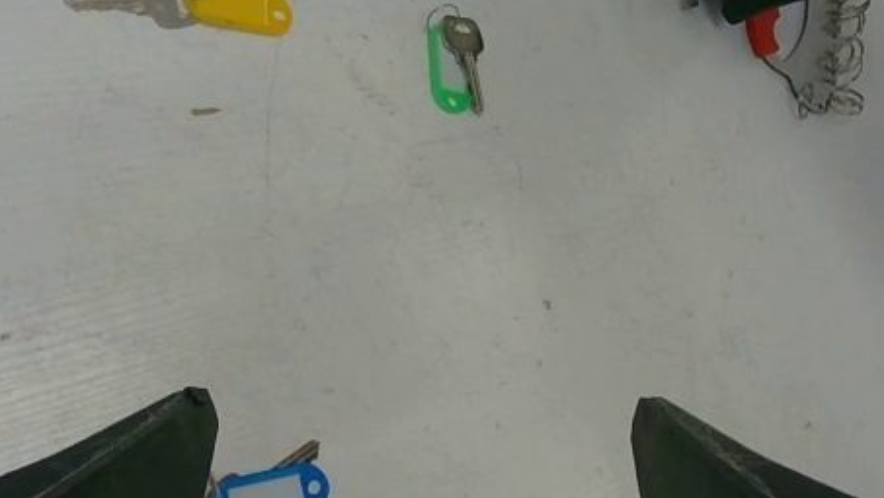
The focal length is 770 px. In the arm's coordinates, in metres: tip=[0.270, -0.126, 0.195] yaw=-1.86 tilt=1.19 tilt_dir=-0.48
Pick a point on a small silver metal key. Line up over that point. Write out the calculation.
Small silver metal key: pixel (157, 0)
Going straight down, the gripper lands at: (237, 465)
Gap right in the image ≈ -0.053 m
Gap up in the image ≈ 0.196 m
Image right, in the arm's axes = (cos(yaw), sin(yaw)) = (cos(-1.86), sin(-1.86)) = (-0.285, -0.958)
Image up, in the arm's axes = (-sin(yaw), cos(yaw)) = (0.958, -0.285)
Move = gap right × image right + gap up × image up = -0.053 × (-0.285, -0.958) + 0.196 × (0.958, -0.285) = (0.203, -0.005) m
Target = tip + move = (0.270, -0.126) + (0.203, -0.005) = (0.473, -0.131) m
Length of the move = √(0.203² + (-0.005)²) = 0.203 m
Lined up already (within 0.02 m)? 0.203 ≥ 0.02, so no
